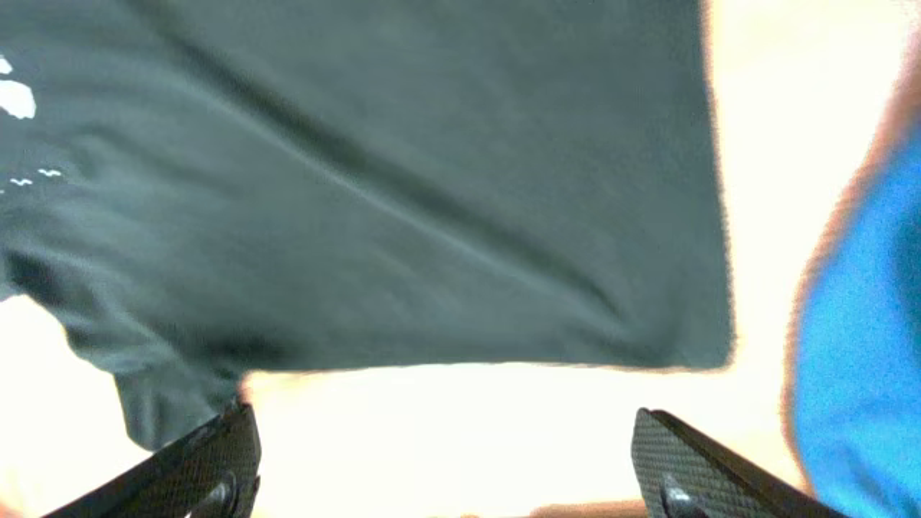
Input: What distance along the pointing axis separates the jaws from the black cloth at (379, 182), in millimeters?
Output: Counting only the direction the gripper points, the black cloth at (379, 182) is ahead of the jaw tips by 199 millimeters.
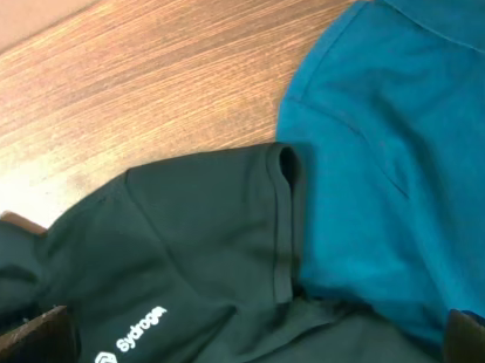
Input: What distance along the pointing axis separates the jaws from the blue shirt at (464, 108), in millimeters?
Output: Counting only the direction the gripper points, the blue shirt at (464, 108) is ahead of the jaw tips by 252 millimeters.
